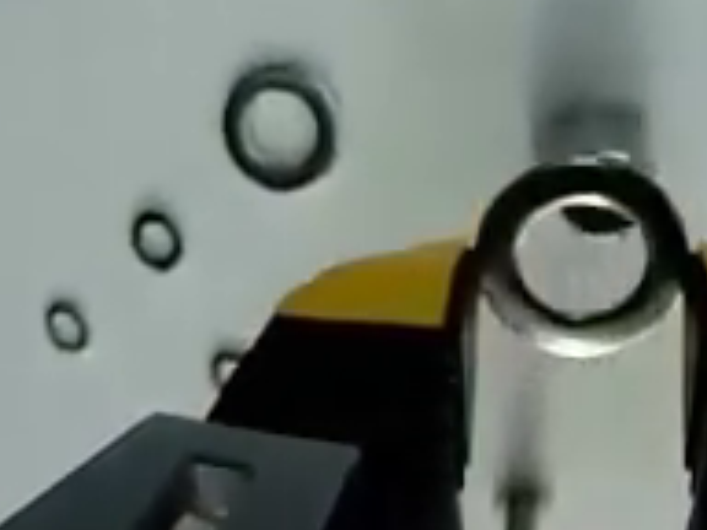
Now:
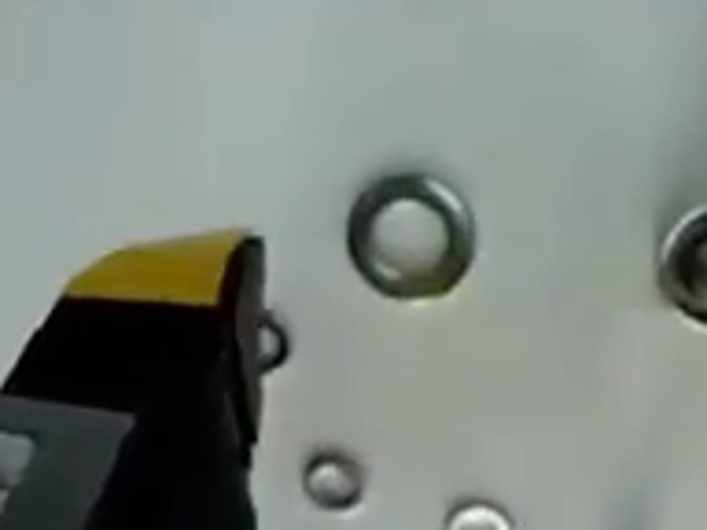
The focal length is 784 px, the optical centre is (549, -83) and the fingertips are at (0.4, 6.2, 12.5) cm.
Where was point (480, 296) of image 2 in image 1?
[352, 183]
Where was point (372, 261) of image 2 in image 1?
[246, 151]
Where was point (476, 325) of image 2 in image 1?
[350, 212]
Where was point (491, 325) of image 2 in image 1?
[365, 212]
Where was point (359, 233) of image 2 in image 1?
[233, 125]
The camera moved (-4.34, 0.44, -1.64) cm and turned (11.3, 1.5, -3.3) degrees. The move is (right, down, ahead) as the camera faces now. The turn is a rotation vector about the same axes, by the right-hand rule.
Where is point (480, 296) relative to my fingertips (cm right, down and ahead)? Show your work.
Match in image 1: (352, 183)
Lens distortion: significant, but it mostly cancels in the depth
With the camera's turn undone = (352, 183) rotated by (-11.3, -1.5, 3.3) degrees = (289, 359)
Disparity in x = 289 - 480 = -191 px
Pixels from centre = 289 - 549 = -260 px
Depth = (focal length · move right - pixels from centre · move ahead) / disparity = (784 · (-4.34) - (-260) · (-1.64)) / (-191) = (-3402.56 - 426.4) / (-191) = -3828.96 / (-191) = 20.0 cm
Right of the camera ≈ -1.9 cm
Down from the camera ≈ 10.5 cm
Offset = (right, down, depth) - fingertips = (-1.9, 10.5, 20.0) - (0.4, 6.2, 12.5) = (-2.3, 4.3, 7.5) cm
Between the fingers? no
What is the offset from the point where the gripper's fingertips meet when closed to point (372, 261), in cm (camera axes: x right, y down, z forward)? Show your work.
Match in image 1: (246, 151)
Lens distortion: significant, but it mostly cancels in the depth
With the camera's turn undone = (246, 151) rotated by (-11.3, -1.5, 3.3) degrees = (177, 315)
Disparity in x = 177 - 372 = -195 px
Pixels from centre = 177 - 549 = -372 px
Depth = (focal length · move right - pixels from centre · move ahead) / disparity = (784 · (-4.34) - (-372) · (-1.64)) / (-195) = (-3402.56 - 610.08) / (-195) = -4012.64 / (-195) = 20.6 cm
Right of the camera ≈ -5.1 cm
Down from the camera ≈ 9.9 cm
Offset = (right, down, depth) - fingertips = (-5.1, 9.9, 20.6) - (0.4, 6.2, 12.5) = (-5.5, 3.7, 8.1) cm
Between the fingers? no
